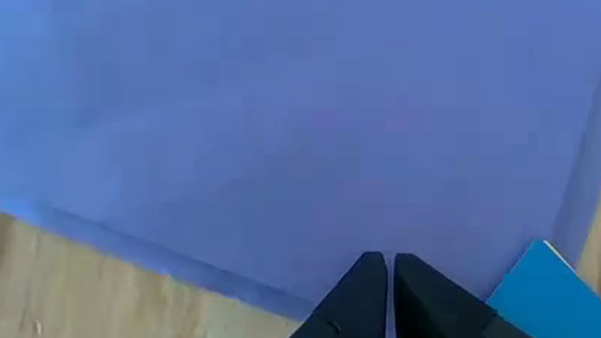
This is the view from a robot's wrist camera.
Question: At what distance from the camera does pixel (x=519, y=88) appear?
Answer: about 12.8 centimeters

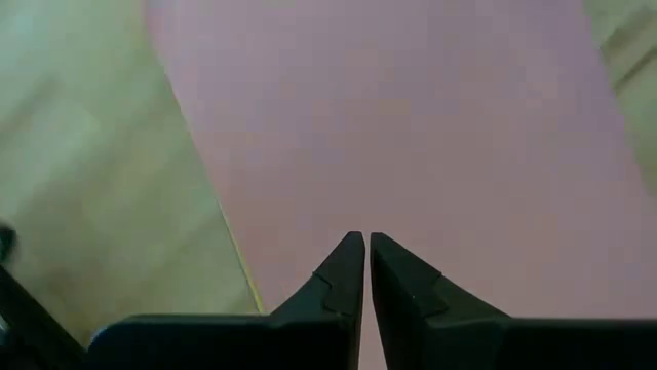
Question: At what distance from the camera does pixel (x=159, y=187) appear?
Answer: about 19.6 centimeters

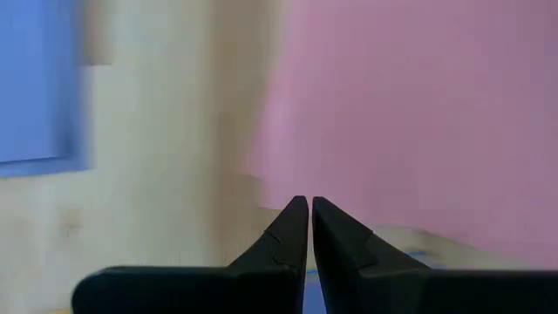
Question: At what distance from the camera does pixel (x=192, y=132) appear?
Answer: about 15.4 centimeters

